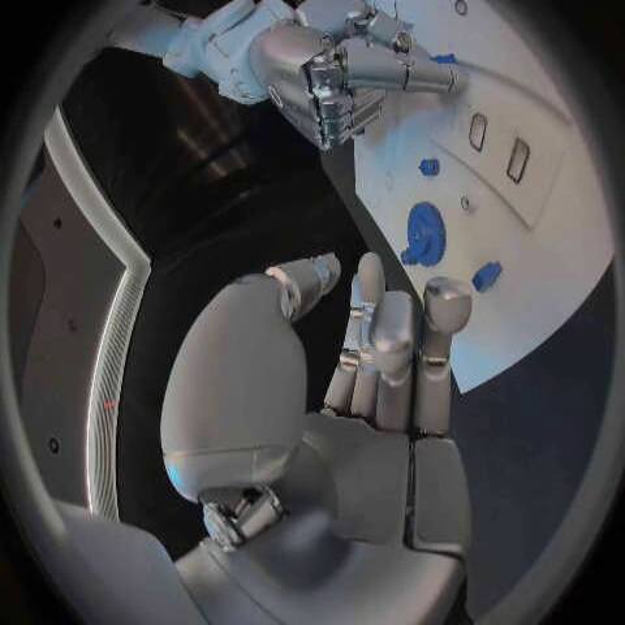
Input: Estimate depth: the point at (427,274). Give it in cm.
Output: approx. 21.0cm
